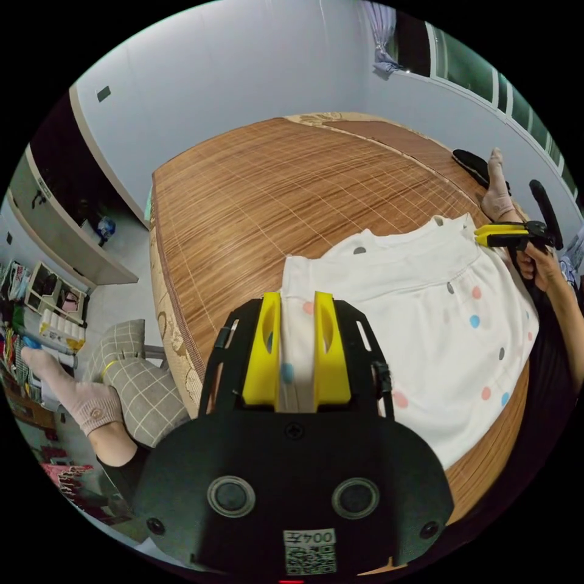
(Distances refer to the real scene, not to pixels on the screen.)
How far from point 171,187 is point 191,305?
0.595 m

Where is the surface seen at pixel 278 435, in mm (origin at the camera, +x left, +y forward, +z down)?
(5, 45, 44)

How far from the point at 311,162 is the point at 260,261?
0.415m

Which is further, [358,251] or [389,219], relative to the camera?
[389,219]

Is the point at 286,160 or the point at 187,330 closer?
the point at 187,330

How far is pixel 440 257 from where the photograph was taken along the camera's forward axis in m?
0.246

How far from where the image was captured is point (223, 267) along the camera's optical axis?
0.289 metres

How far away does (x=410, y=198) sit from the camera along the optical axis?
13.87 inches

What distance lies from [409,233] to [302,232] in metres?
0.215

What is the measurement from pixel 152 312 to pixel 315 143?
1.463 meters

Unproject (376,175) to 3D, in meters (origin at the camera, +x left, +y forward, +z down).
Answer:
(-0.244, 0.398, -0.360)

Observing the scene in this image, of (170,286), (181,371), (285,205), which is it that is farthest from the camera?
(285,205)

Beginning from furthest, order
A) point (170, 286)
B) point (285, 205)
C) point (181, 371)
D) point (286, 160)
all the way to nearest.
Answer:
point (286, 160) → point (285, 205) → point (170, 286) → point (181, 371)

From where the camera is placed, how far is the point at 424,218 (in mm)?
320

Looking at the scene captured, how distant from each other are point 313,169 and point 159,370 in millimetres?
692

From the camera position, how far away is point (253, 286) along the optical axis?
0.881 ft

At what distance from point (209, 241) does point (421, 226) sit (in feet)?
1.537

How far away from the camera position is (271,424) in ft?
0.157

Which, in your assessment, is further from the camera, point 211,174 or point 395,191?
point 211,174

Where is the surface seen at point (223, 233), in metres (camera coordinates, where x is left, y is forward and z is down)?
(0.146, 0.327, -0.134)

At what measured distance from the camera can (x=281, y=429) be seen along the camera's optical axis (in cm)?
4.7

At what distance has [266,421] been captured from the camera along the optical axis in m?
0.049

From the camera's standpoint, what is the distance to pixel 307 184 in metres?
0.385
